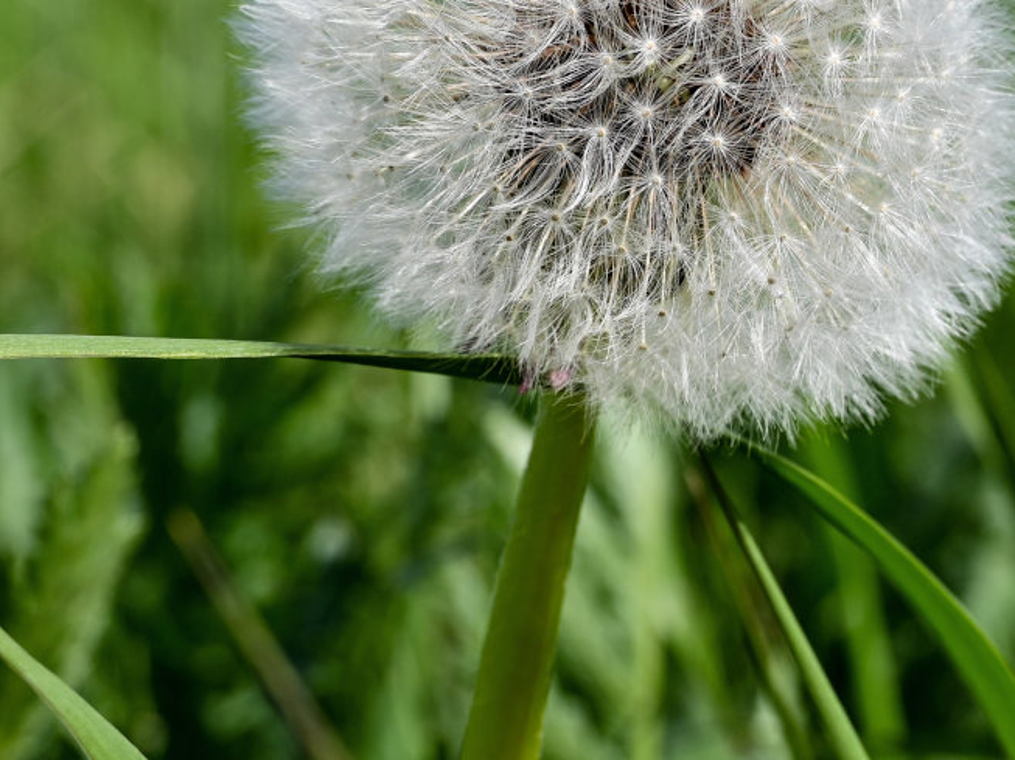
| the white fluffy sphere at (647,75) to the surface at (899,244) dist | 0.6 in |
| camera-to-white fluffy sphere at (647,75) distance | 5.1 in |
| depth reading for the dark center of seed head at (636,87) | 5.1 in |
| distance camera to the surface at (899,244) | 5.1 in |
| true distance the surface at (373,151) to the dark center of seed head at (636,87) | 0.6 in |
